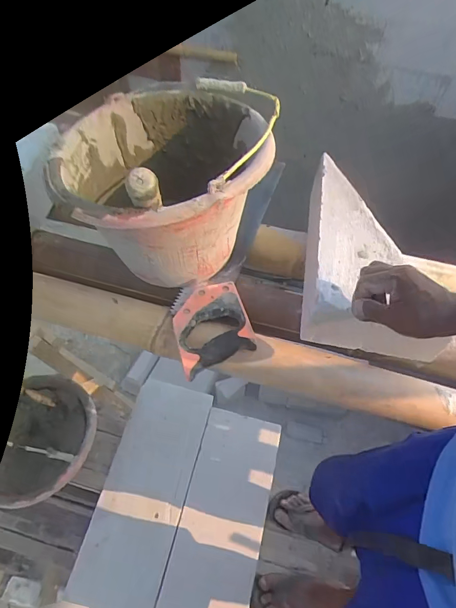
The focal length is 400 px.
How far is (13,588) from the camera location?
6.354 ft

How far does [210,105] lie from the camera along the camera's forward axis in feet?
2.025

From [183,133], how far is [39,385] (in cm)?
70.7

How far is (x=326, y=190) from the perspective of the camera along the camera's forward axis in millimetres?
653

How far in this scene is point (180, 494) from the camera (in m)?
0.996

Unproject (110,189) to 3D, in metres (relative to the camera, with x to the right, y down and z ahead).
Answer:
(-0.183, -0.178, 0.622)

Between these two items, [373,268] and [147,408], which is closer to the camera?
[373,268]

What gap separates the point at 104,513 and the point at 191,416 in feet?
0.976

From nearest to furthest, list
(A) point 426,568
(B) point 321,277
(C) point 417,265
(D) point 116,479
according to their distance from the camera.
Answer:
1. (A) point 426,568
2. (B) point 321,277
3. (C) point 417,265
4. (D) point 116,479

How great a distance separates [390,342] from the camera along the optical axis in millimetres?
569

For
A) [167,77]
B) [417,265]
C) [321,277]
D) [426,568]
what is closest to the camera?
[426,568]

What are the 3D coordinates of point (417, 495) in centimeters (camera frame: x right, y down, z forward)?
(22.1, 22.3, 46.4)

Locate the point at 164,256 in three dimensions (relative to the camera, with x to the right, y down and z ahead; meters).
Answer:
(-0.088, -0.066, 0.547)

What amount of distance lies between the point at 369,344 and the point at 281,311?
144mm

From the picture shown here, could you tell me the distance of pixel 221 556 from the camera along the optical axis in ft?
3.031

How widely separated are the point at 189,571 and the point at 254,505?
8.27 inches

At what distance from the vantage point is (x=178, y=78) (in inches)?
95.09

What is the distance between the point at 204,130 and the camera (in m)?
0.641

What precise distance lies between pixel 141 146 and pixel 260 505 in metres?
0.878

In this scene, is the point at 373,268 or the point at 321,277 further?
the point at 321,277

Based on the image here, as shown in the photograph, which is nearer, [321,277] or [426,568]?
[426,568]

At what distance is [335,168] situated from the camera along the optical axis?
679 millimetres

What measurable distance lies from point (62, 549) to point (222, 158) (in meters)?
1.005
